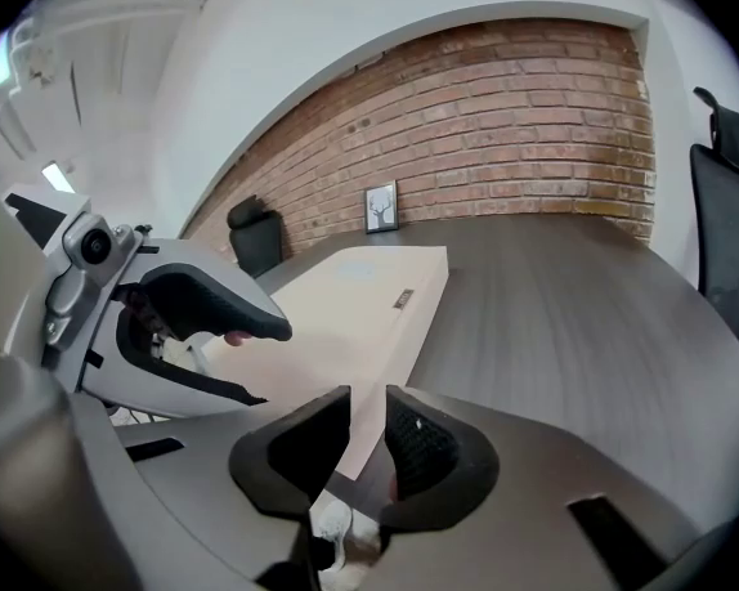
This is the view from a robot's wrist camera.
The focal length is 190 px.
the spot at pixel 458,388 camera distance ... 156 millimetres
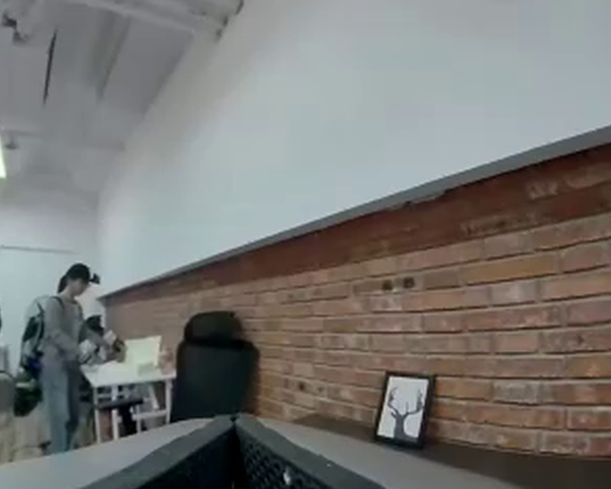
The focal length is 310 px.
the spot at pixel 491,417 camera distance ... 681 millimetres
